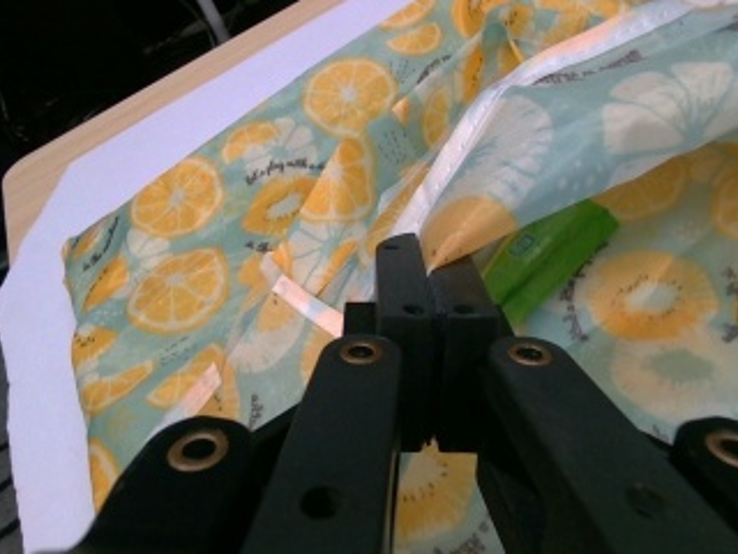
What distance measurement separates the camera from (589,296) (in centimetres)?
21.2

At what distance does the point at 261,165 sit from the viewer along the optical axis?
0.926ft

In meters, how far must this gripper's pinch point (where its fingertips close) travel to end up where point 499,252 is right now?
0.103

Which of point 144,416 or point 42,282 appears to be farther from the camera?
point 42,282

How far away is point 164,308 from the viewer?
0.802 ft

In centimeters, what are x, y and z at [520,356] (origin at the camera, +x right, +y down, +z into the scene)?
(2.3, 1.2, 7.6)

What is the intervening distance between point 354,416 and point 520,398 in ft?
0.074

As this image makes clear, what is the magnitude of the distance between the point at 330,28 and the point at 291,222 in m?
0.235

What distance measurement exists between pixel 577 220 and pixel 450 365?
153 mm

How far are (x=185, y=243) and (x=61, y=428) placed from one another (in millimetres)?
110

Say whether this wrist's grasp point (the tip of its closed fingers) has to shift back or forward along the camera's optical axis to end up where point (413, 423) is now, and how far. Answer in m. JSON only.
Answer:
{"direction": "back", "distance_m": 0.023}

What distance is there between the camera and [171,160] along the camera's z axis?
0.363 metres

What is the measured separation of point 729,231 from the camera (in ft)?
0.644

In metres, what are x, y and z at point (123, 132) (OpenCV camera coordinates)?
(-0.197, -0.116, 0.407)

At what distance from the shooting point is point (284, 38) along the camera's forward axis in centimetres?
42.4

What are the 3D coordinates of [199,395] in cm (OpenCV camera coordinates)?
(-7.2, 5.1, 21.5)

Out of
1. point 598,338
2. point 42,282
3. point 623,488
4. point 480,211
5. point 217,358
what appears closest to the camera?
point 623,488

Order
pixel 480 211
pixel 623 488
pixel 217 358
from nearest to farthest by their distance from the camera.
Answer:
1. pixel 623 488
2. pixel 480 211
3. pixel 217 358

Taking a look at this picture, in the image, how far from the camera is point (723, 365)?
0.560 feet

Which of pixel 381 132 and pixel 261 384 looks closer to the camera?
pixel 261 384

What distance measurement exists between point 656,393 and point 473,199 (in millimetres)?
110

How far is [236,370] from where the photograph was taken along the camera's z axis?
217 millimetres

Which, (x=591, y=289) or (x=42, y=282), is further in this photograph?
(x=42, y=282)

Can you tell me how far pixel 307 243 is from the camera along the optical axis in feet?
0.807

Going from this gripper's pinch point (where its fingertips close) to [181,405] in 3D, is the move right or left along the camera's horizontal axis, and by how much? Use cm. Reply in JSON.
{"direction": "left", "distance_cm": 9.3}

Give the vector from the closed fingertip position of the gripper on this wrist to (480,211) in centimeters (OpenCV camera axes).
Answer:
(1.4, -1.8, 1.1)

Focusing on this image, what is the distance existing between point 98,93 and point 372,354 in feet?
6.497
